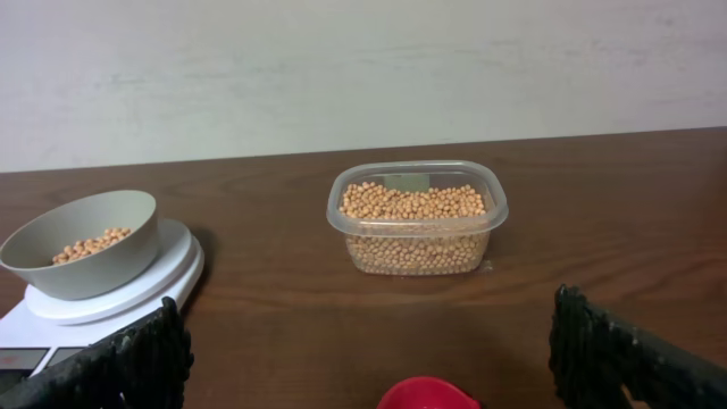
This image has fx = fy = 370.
- Say whether the arm needs to shift left or right to align with the scale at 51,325.
- left
- Give the lateral move that would center the gripper on the red scoop.
- right by 1.5 in
- Estimate the distance from the fingertips to the bowl at 82,278.
- 11.4 in
- how far is the red scoop off the gripper line vertically in the hand cam
- down by 4.8 in
- Please estimate how far the red scoop lies ahead of the gripper tips along its pointing axis.
- 3.1 in
